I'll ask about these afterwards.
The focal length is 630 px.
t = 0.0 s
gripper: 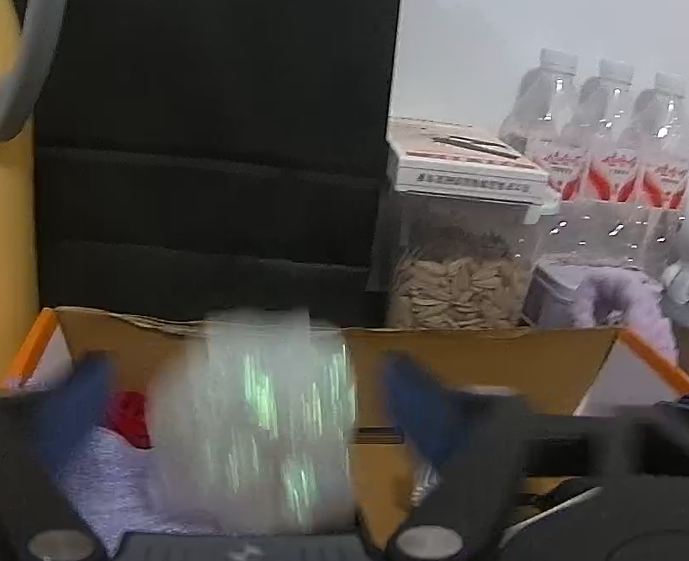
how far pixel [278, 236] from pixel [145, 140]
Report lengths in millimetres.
107 millimetres.

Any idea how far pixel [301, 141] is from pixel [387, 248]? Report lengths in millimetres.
109 millimetres.

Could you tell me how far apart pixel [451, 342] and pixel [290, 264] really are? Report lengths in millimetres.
133 millimetres.

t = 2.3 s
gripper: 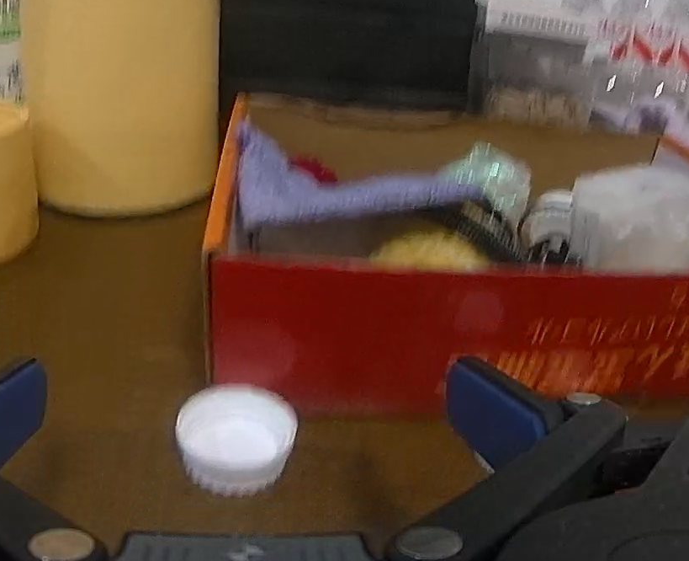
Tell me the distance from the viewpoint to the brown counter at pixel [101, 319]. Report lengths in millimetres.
284 millimetres.

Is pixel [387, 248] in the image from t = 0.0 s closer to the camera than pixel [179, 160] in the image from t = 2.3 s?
No.

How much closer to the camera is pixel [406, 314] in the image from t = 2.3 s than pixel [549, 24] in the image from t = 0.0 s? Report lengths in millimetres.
277 millimetres.

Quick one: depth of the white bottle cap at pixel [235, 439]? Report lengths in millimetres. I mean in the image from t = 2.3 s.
205 millimetres.

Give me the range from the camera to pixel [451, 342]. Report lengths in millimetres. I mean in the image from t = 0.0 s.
333 millimetres.

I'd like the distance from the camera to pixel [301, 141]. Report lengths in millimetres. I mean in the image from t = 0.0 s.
389 millimetres.

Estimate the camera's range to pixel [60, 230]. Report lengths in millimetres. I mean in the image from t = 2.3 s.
359 millimetres.

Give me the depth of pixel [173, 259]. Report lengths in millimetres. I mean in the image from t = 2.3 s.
343 millimetres.

